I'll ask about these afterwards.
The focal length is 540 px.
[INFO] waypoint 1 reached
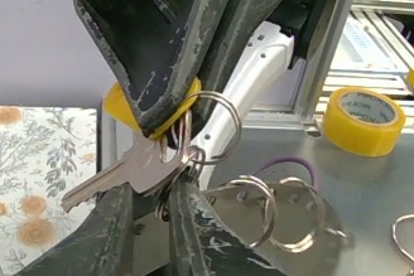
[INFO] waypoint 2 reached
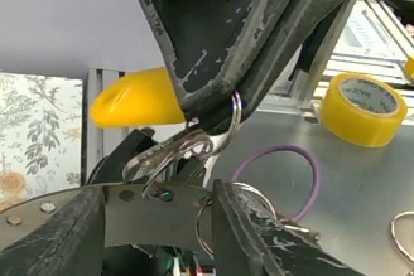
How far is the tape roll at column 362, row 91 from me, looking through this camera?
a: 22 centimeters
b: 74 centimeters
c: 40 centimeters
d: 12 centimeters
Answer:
b: 74 centimeters
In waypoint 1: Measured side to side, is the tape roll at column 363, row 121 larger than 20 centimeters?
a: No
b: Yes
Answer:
a: No
